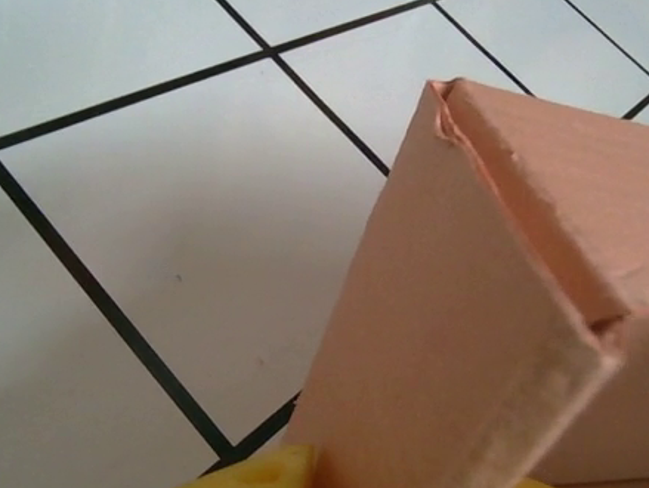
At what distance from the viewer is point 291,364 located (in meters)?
0.148

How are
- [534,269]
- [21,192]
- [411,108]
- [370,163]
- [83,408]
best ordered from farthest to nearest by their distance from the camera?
[411,108] > [370,163] > [21,192] > [83,408] > [534,269]

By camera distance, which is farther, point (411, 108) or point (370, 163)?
point (411, 108)

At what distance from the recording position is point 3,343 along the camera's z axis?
0.422 feet

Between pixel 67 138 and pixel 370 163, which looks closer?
pixel 67 138

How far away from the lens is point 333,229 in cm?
17.6

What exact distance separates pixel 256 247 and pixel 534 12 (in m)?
0.222

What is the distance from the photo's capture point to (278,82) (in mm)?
204

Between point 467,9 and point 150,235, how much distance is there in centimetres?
19.9

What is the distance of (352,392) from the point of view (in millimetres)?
81

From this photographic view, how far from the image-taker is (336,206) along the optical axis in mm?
182

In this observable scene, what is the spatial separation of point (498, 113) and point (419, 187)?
1.2cm

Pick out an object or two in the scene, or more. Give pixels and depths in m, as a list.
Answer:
- box (626, 200): 0.056 m

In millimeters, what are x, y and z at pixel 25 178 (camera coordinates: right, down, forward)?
(-75, -17, 152)

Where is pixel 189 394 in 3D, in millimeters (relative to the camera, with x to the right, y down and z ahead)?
(-31, 35, 136)

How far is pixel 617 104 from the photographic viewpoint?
0.278 metres

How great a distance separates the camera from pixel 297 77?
0.208m

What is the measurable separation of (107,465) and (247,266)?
0.060 m
